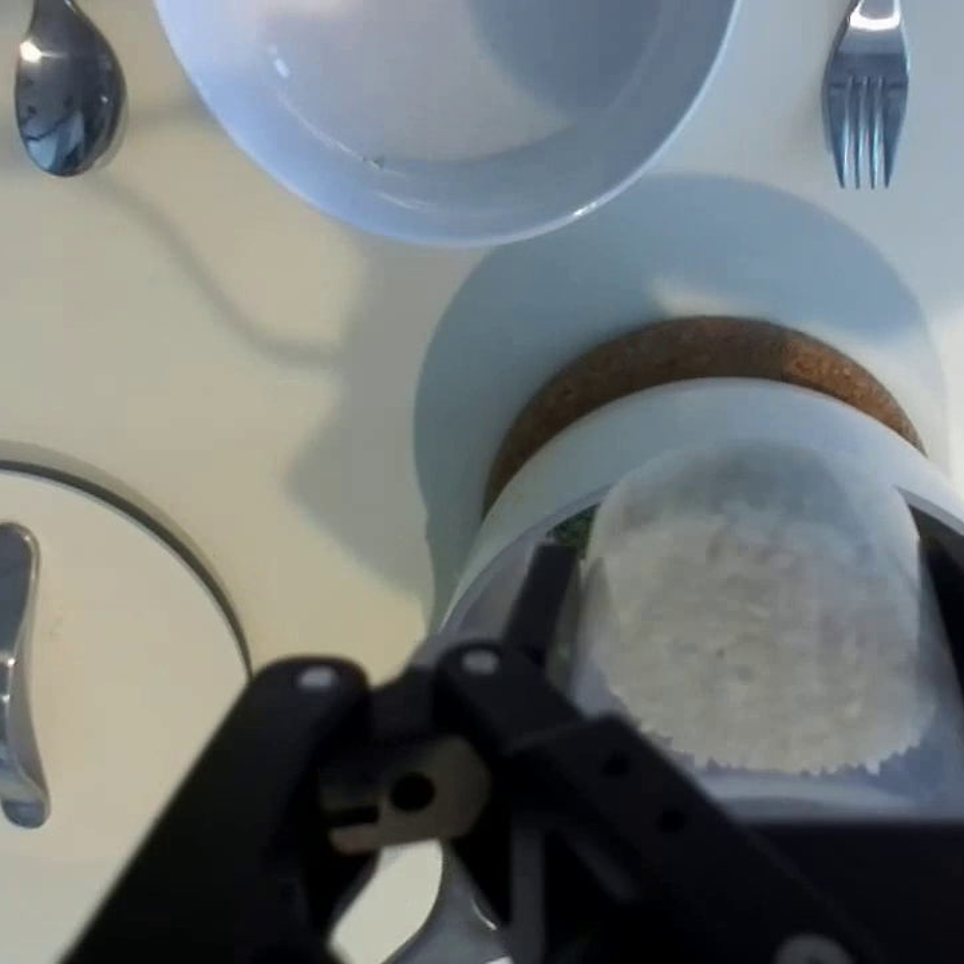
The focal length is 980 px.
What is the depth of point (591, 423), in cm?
34.4
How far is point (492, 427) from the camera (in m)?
0.40
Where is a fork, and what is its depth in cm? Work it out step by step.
Position in the image: (868, 62)
Edge pixels: (824, 94), (907, 94)
Size in the image = 907 − 824 = 83 px
Actual size ≈ 2.9 cm
Depth = focal length × actual size / size in the image = 980 × 2.9 / 83 = 34.2 cm
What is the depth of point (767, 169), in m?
0.35
